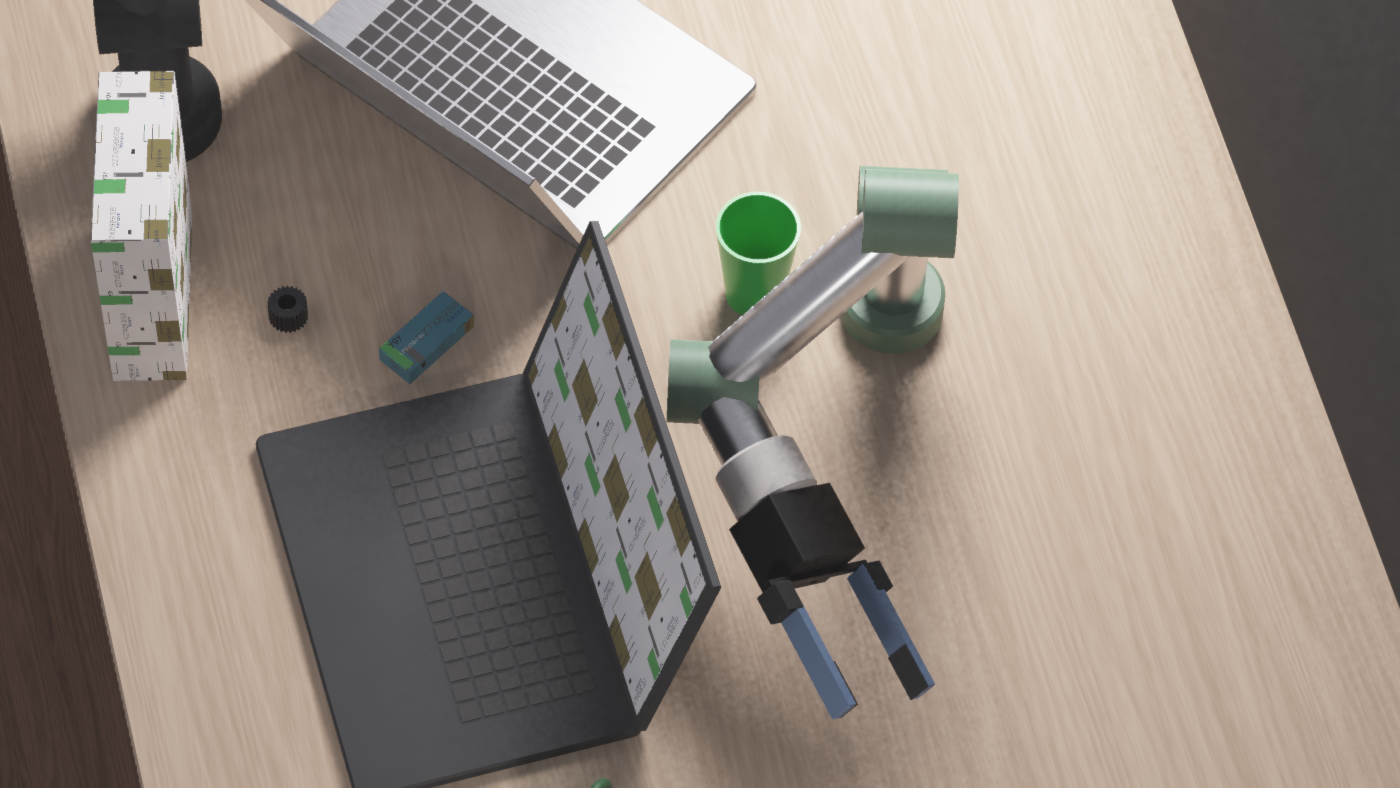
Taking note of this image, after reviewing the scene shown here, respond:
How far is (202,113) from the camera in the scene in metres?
4.157

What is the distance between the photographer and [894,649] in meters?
3.841

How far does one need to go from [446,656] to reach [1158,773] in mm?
584

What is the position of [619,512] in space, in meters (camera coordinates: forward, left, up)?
(3.876, 0.065, -0.095)

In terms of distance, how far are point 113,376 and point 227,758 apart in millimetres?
373

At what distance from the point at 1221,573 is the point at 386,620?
2.264 ft

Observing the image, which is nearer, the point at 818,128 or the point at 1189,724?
the point at 1189,724

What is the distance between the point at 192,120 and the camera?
415.3cm

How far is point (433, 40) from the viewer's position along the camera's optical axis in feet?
13.881

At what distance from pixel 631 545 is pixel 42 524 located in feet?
3.826

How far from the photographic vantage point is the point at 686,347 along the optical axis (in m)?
3.863

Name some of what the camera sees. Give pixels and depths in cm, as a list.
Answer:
- laptop (497, 554): 396.0 cm

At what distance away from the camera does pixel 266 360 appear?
406.9 centimetres

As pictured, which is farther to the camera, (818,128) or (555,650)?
(818,128)

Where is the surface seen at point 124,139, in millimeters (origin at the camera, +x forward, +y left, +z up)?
(3923, 469, 207)

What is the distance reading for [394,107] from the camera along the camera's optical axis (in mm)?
4081

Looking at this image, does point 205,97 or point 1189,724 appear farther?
point 205,97

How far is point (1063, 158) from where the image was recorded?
4.193 metres
